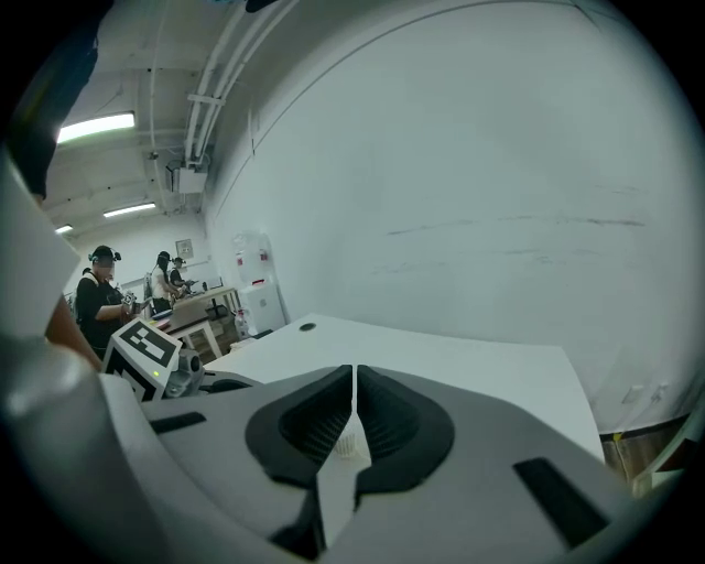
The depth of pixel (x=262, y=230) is 1.34 meters.
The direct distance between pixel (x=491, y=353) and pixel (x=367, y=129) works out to 0.92 meters.
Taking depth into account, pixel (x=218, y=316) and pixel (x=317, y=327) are 4.16 meters apart.
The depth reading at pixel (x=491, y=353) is 0.32 meters.
